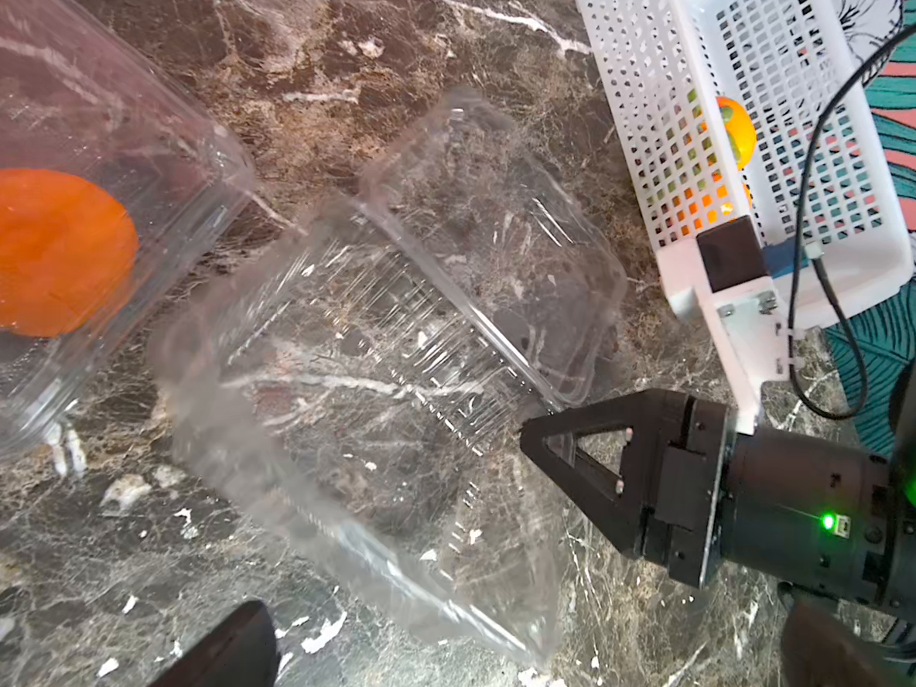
Q1. In a smallest-to-largest lineup, would putting the orange at (34, 243) before the container at (353, 369) be a mistake?
A1. No.

Q2. Would the orange at (34, 243) be cut away before the middle if you cropped the photo bit by bit from its left side?
A2. Yes.

Q3. Which half of the frame is the worse place to drop a tool that must not touch the orange at (34, 243), left or right?
A3. Left.

Q4. If the camera can't move and both are equally far away, which of the container at (353, 369) or the orange at (34, 243) would need a more telephoto setting to fill the picture?
A4. The orange.

